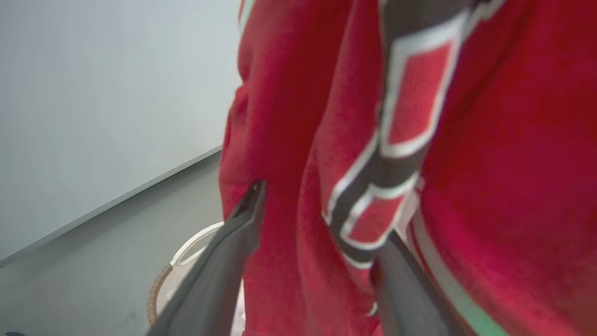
**Give an estimate of the distance between the point at [158, 103] and the point at [52, 53]. Measure in cm. Just the number.**
18

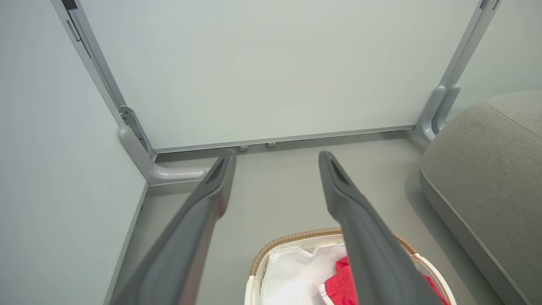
**Give an estimate of the distance between the point at [56, 55] and the point at [417, 98]. Measure in cm. Just the number.**
91

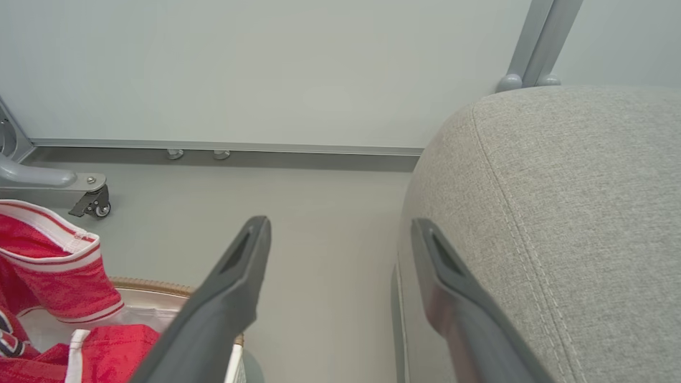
**Give an estimate of the distance between the point at [446, 209] and the point at [562, 300]. Measure in cm. Just the number.**
12

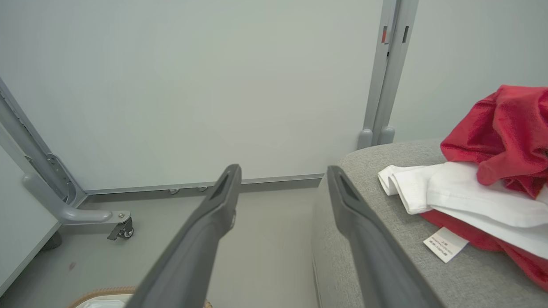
**Give an estimate of the distance between the point at [291, 249] and the point at [193, 198]. Measure in cm. Just the number.**
40

